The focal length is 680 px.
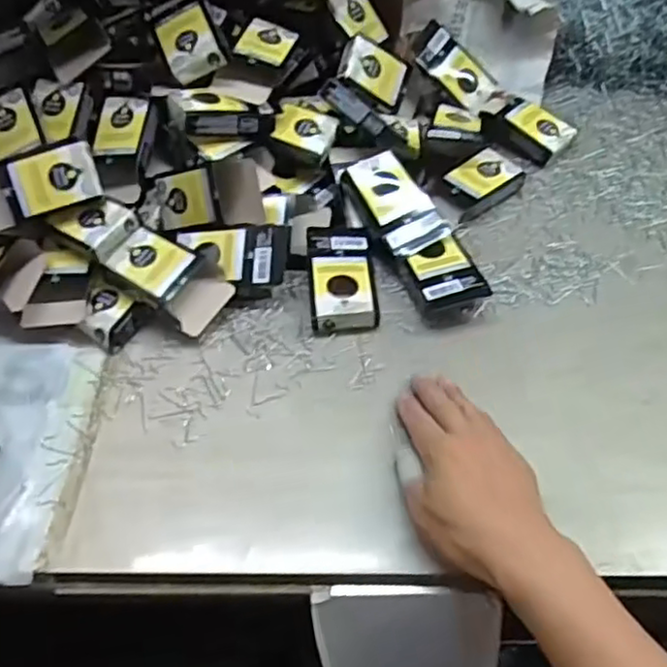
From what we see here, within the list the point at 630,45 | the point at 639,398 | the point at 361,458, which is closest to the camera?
the point at 361,458

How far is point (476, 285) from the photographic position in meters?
0.547

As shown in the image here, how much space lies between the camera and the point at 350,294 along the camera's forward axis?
0.554 metres

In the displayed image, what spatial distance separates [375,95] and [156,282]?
31.0cm

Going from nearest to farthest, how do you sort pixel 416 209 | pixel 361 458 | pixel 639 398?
pixel 361 458 < pixel 639 398 < pixel 416 209

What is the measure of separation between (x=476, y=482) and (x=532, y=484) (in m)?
0.045

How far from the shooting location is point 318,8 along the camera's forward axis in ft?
2.271

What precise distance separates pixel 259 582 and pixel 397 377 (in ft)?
0.584

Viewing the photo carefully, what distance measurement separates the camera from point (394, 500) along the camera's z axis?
450mm

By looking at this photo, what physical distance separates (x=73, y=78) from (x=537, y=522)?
1.741 feet

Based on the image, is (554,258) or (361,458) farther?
(554,258)

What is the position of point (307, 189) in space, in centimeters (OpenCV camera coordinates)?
(-2.4, -13.7, 64.5)

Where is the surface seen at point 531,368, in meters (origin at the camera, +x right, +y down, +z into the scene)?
(0.157, 0.028, 0.538)

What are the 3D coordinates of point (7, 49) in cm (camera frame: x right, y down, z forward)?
(-29.9, -25.9, 62.1)

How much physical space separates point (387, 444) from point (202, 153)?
30.6 cm

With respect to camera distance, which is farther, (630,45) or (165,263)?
(630,45)

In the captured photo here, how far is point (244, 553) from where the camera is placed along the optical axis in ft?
1.445

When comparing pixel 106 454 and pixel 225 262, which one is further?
pixel 225 262

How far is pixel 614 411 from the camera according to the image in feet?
1.700

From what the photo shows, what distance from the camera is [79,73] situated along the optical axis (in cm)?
60.7

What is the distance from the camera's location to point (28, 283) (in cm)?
55.1

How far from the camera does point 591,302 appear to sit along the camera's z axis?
558mm

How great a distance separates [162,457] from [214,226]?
0.681 ft
